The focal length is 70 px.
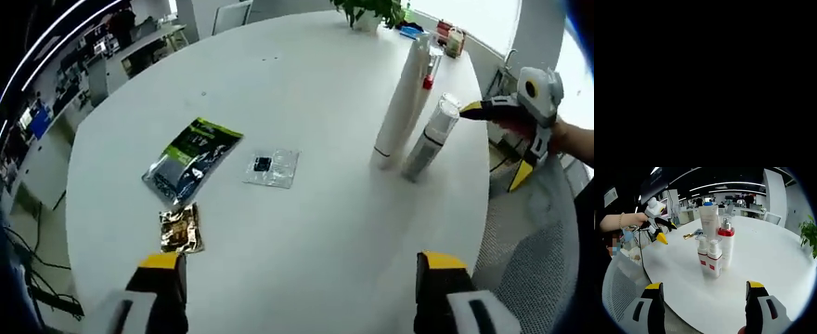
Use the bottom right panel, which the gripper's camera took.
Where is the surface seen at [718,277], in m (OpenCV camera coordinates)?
(0.042, 0.080, 0.207)

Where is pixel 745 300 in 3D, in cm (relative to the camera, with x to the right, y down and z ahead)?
(10.4, 12.6, 13.4)

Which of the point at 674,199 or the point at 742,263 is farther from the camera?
the point at 674,199

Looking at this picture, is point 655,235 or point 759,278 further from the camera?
point 655,235

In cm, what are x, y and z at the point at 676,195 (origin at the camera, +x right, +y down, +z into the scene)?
(-165.3, -325.3, 324.7)

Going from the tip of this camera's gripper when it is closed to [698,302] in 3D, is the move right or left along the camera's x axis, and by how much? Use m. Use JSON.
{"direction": "left", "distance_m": 0.025}

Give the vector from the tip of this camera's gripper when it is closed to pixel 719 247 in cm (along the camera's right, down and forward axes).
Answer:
(2.0, -6.3, 2.4)

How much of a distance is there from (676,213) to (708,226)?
4.094m

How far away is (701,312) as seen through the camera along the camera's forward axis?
0.129 metres

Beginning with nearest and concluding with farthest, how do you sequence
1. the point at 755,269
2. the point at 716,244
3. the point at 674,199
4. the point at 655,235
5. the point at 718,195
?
the point at 716,244 → the point at 755,269 → the point at 655,235 → the point at 674,199 → the point at 718,195

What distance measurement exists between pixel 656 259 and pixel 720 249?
0.332 metres

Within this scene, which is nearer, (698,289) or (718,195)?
(698,289)

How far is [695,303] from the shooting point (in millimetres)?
152

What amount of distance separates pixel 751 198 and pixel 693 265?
4536 millimetres

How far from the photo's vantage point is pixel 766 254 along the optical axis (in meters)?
0.244

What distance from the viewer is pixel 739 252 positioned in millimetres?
284

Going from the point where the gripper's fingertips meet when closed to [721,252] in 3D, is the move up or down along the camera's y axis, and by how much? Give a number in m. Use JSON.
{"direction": "up", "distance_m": 0.051}

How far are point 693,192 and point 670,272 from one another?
18.744 feet

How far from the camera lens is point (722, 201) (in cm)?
450.4

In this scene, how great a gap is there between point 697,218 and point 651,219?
2951 mm

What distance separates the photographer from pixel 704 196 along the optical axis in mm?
4332

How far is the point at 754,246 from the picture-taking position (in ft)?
0.984

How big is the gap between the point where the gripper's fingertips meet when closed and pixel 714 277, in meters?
0.085

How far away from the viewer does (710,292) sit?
0.175m

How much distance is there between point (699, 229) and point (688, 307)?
514mm

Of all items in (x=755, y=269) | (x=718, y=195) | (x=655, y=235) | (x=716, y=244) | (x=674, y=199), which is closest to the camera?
(x=716, y=244)

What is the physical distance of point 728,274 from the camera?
211 mm
